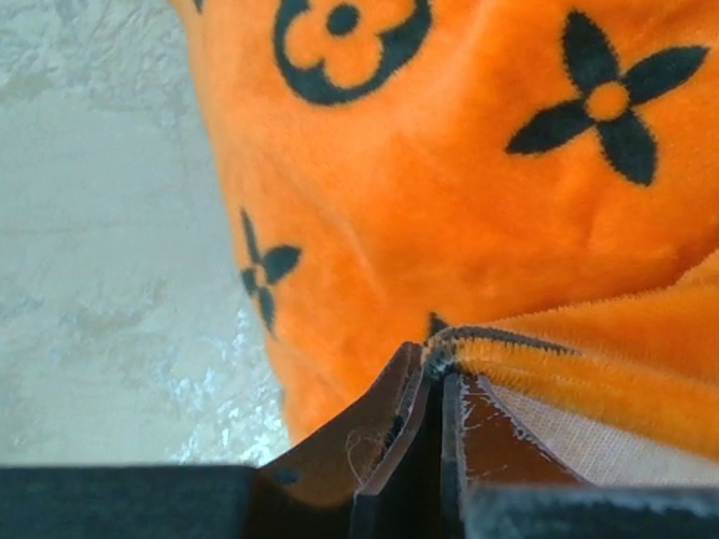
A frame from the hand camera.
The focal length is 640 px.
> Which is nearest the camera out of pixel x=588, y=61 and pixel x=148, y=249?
pixel x=588, y=61
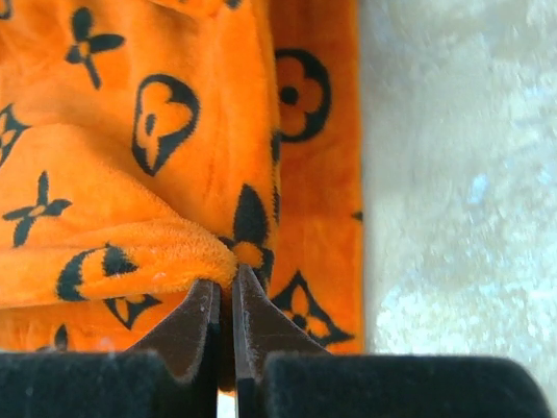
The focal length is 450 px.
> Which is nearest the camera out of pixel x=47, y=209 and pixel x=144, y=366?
pixel x=144, y=366
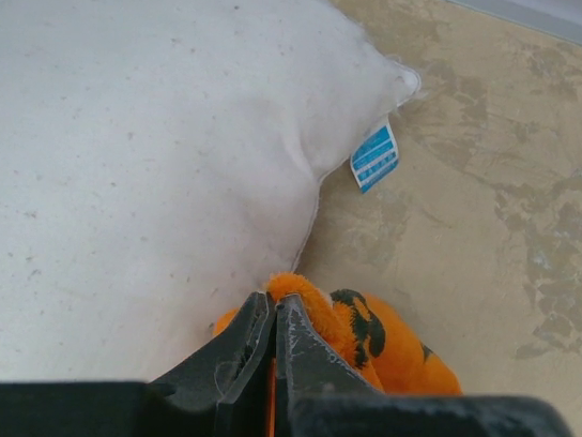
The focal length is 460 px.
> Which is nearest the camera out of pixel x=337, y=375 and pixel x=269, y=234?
pixel x=337, y=375
